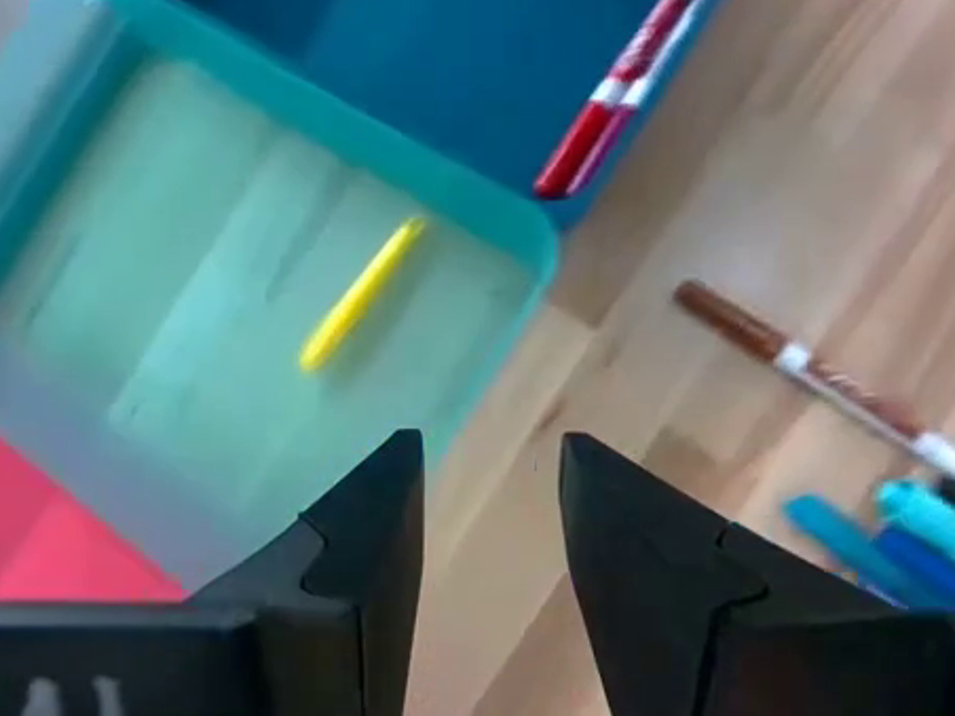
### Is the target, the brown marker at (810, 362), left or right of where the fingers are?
right

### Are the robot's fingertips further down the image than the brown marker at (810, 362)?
yes

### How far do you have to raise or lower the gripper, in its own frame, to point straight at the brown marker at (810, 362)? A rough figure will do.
43 millimeters down

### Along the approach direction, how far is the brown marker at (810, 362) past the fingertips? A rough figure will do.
roughly 160 millimeters

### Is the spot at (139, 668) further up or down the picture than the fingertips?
down

